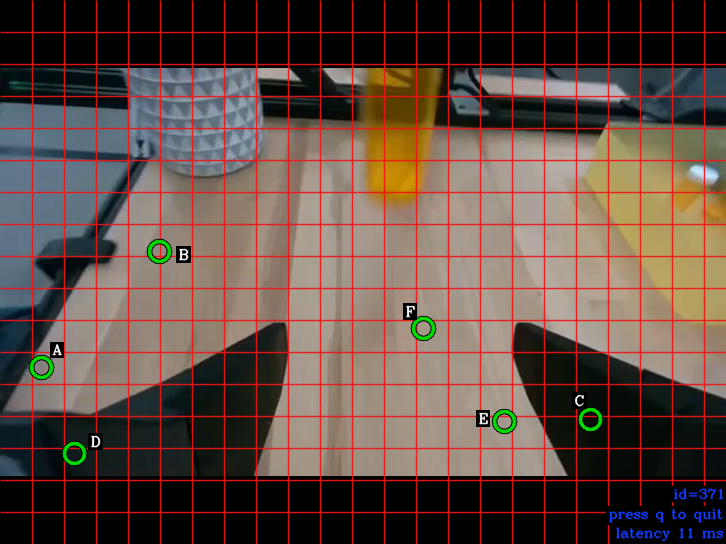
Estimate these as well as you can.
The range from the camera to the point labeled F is 315 mm.
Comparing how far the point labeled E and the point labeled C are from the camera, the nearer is the point labeled C.
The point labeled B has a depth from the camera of 345 mm.
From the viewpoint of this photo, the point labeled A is 267 mm away.
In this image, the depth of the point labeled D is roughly 38 mm.
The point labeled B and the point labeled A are 127 mm apart.
